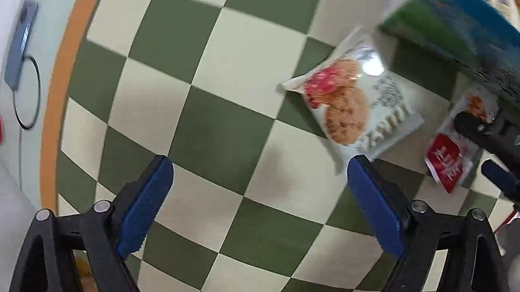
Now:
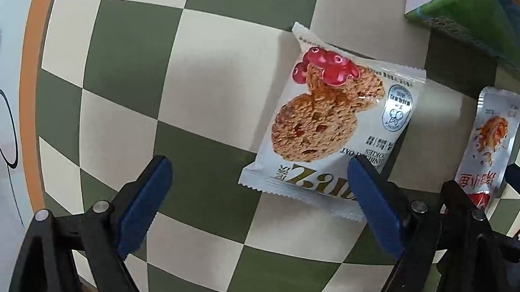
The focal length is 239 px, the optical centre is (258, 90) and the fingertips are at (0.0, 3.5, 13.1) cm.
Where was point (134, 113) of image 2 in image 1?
[170, 79]
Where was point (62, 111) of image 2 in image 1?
[102, 75]
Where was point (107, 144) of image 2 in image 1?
[141, 104]
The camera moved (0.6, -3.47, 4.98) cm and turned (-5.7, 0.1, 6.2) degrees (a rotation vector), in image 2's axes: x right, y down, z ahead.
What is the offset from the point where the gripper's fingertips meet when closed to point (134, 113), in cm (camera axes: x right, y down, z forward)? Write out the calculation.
Same point in image 1: (170, 79)
Lens distortion: too large to triangulate
Depth by eye ≈ 13.9 cm
Right of the camera ≈ -8.1 cm
Down from the camera ≈ 1.5 cm
Offset = (right, down, depth) - fingertips = (-8.1, 1.5, 13.9) - (0.0, 3.5, 13.1) = (-8.1, -2.0, 0.8) cm
Would closing now pinch that exact spot? no
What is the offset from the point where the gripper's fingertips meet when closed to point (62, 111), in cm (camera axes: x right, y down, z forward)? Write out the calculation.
Same point in image 1: (102, 75)
Lens distortion: too large to triangulate
Depth by eye ≈ 14.9 cm
Right of the camera ≈ -16.5 cm
Down from the camera ≈ 1.7 cm
Offset = (right, down, depth) - fingertips = (-16.5, 1.7, 14.9) - (0.0, 3.5, 13.1) = (-16.5, -1.8, 1.8) cm
Would closing now pinch that exact spot? no
